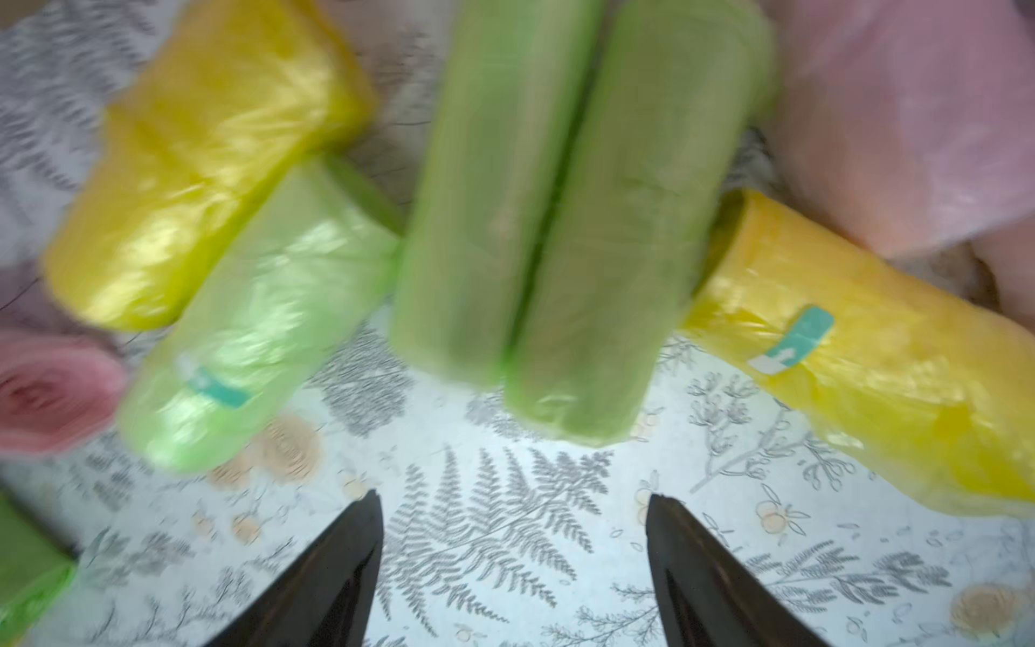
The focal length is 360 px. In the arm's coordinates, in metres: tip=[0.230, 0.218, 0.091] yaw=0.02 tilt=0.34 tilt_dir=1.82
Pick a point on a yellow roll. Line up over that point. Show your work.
Yellow roll: pixel (914, 385)
Spot straight below the gripper: (527, 400)
Gap right in the image ≈ 0.134 m
Gap up in the image ≈ 0.025 m
Image right, in the arm's axes = (cos(yaw), sin(yaw)) = (cos(0.02), sin(0.02)) = (1.000, 0.020)
Image up, in the arm's axes = (-sin(yaw), cos(yaw)) = (-0.020, 1.000)
Move = gap right × image right + gap up × image up = 0.134 × (1.000, 0.020) + 0.025 × (-0.020, 1.000) = (0.134, 0.028) m
Target = tip + move = (0.230, 0.218) + (0.134, 0.028) = (0.364, 0.246) m
Distance to move = √(0.134² + 0.028²) = 0.137 m
Already lined up (within 0.02 m)? 0.137 ≥ 0.02, so no
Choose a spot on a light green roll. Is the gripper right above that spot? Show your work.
Light green roll: pixel (303, 275)
Spot straight below the gripper: (527, 400)
Gap right in the image ≈ -0.083 m
Gap up in the image ≈ 0.059 m
Image right, in the arm's axes = (cos(yaw), sin(yaw)) = (cos(0.02), sin(0.02)) = (1.000, 0.020)
Image up, in the arm's axes = (-sin(yaw), cos(yaw)) = (-0.020, 1.000)
Move = gap right × image right + gap up × image up = -0.083 × (1.000, 0.020) + 0.059 × (-0.020, 1.000) = (-0.084, 0.057) m
Target = tip + move = (0.230, 0.218) + (-0.084, 0.057) = (0.146, 0.275) m
Distance to move = √((-0.084)² + 0.057²) = 0.102 m
Lined up (within 0.02 m)? 0.102 ≥ 0.02, so no
